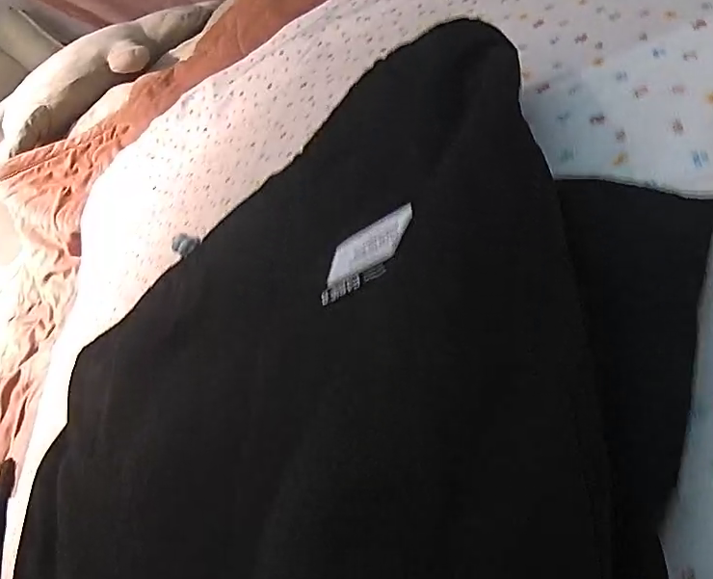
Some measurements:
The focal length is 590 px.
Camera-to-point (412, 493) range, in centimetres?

13.7

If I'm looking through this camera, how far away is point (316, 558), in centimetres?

14.6

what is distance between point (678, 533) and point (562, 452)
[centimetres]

3.6

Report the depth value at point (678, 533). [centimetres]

11.8

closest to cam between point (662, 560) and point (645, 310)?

point (662, 560)

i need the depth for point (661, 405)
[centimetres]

13.3

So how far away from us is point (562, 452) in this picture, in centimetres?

12.2

